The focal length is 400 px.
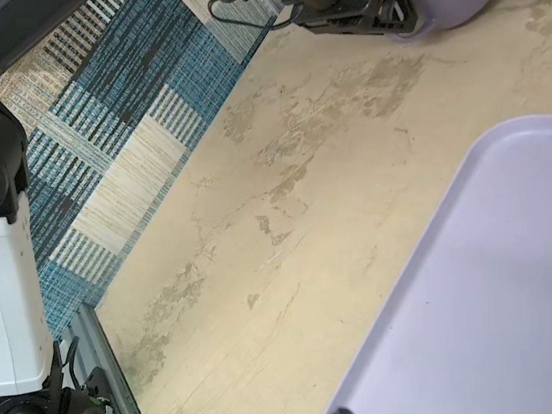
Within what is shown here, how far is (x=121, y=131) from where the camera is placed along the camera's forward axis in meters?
0.738

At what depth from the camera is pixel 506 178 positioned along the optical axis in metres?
0.316

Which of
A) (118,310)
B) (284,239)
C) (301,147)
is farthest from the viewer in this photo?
(118,310)

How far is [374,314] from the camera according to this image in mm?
328

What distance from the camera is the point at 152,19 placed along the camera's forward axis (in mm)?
742

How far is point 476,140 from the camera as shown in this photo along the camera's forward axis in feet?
1.164

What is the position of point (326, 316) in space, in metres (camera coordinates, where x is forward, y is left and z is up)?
(0.356, -0.041, -0.089)

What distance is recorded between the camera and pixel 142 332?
537mm

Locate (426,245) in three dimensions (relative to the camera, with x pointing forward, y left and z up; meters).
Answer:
(0.322, -0.111, -0.028)

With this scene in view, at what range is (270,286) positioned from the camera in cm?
42.1

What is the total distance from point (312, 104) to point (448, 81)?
0.186m

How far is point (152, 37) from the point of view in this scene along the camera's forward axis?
74.7 centimetres

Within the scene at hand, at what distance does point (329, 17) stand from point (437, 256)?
208 millimetres

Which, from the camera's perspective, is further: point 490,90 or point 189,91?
point 189,91

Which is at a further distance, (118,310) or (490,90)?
(118,310)

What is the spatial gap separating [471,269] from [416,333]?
5.5 cm

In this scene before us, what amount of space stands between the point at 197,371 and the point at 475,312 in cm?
27.8

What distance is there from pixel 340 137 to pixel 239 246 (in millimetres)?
171

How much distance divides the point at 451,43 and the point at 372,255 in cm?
23.0

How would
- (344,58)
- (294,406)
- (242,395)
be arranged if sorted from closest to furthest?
(294,406), (242,395), (344,58)

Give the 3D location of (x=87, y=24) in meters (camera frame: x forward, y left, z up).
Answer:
(0.676, 0.342, 0.309)

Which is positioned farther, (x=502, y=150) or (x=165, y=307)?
(x=165, y=307)

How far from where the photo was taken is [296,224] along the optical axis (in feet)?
1.462
